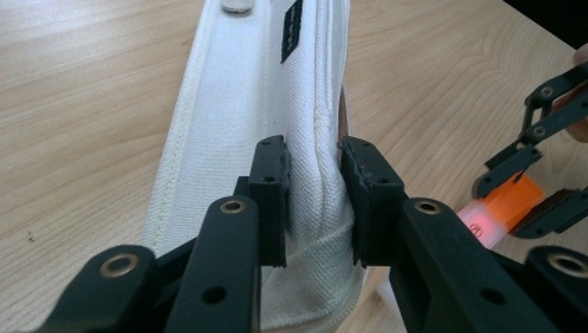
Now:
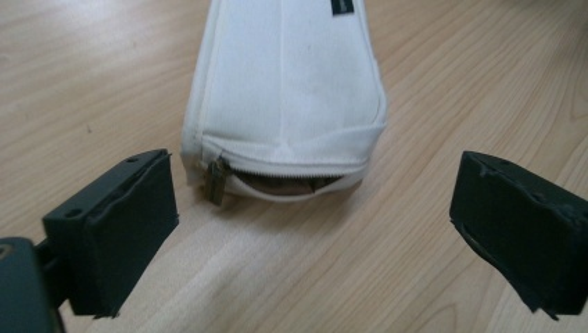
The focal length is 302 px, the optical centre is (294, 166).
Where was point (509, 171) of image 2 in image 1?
on the gripper
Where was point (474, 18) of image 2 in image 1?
[453, 103]
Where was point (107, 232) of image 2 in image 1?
on the gripper
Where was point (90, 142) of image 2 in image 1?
[32, 256]
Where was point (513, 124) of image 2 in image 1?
hidden
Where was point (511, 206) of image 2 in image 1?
on the gripper
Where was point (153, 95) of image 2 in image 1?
[118, 186]
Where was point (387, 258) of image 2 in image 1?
out of view
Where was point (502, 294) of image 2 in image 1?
out of view
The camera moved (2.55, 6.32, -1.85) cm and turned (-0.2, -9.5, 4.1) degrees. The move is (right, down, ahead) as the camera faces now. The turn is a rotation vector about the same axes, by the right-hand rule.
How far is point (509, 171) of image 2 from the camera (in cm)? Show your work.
Same point in image 1: it moves with the camera, so can't triangulate
Depth by eye ≈ 7.7 cm
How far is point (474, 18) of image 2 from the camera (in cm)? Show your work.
Same point in image 1: (453, 103)
Lens distortion: small
With the camera's turn undone = (453, 103) rotated by (0.2, 9.5, -4.1) degrees = (518, 80)
Parallax in y = 80 - 18 = 62 px
Pixels from centre = 80 - 166 = -86 px
Depth = (focal length · move down - pixels from centre · move ahead) / parallax = (302 · 6.32 - (-86) · (-1.85)) / 62 = (1908.64 - 159.1) / 62 = 1749.54 / 62 = 28.2 cm
